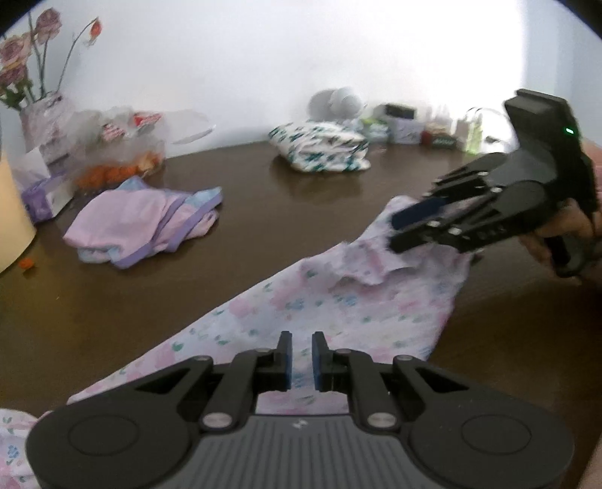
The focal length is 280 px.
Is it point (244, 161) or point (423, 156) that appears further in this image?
point (423, 156)

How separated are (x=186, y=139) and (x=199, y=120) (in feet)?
0.14

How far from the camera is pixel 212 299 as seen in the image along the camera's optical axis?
0.749 feet

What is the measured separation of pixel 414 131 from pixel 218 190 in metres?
0.54

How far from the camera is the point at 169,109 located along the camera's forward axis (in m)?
0.50

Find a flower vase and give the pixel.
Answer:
[38, 113]

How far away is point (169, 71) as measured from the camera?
44.4 centimetres

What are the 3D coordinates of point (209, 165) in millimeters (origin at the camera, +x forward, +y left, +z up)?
(482, 174, 201)

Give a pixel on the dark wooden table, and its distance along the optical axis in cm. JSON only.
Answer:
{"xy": [188, 290], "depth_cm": 23.7}

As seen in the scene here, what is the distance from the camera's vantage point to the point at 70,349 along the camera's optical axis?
0.584ft

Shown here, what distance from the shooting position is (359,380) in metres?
0.08

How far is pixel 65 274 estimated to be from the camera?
0.25 metres

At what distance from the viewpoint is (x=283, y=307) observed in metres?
0.20

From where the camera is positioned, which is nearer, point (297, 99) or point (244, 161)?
point (244, 161)

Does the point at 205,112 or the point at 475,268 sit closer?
the point at 475,268

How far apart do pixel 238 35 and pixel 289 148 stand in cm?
34.0

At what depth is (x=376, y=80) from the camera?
58.2 cm

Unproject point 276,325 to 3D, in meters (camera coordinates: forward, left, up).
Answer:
(0.193, 0.017, -0.037)

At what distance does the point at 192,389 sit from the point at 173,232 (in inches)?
9.80

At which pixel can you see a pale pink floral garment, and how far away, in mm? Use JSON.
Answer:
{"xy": [339, 305], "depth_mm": 214}
